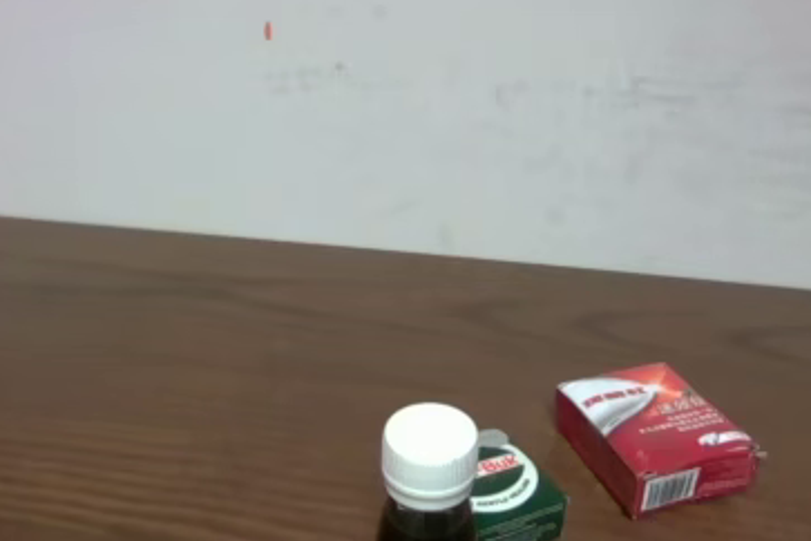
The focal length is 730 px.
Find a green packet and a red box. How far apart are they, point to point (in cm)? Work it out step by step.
Green packet: at (517, 497), depth ~ 32.4 cm
Red box: at (671, 457), depth ~ 34.9 cm
Offset in the image plane ~ 7.7 cm
Depth offset = 34.9 - 32.4 = 2.5 cm
Total distance = sqrt(offset in the image plane**2 + depth offset**2) = sqrt(7.7**2 + 2.5**2) = 8.1 cm
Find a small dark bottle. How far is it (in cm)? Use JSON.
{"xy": [427, 441], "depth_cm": 21.4}
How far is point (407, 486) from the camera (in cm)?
21.3
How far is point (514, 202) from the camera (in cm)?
58.5
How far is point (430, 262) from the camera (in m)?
0.607
